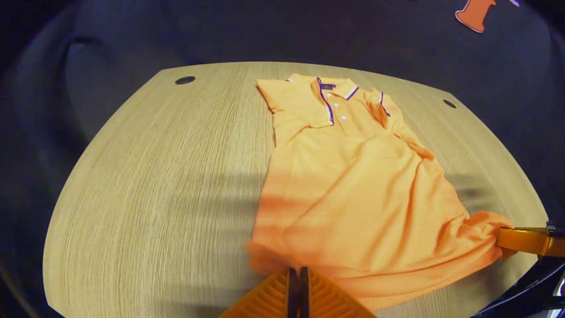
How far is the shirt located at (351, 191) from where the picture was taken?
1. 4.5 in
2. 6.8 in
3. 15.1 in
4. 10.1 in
4.
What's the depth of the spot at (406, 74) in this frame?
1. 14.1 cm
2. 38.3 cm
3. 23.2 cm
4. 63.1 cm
4.
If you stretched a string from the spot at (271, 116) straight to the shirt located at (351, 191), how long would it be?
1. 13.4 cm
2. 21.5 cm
2.
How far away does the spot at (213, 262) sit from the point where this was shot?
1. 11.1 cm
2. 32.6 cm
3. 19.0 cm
3.
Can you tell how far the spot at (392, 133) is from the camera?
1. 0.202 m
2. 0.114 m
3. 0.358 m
3.
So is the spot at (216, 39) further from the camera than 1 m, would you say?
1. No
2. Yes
1.
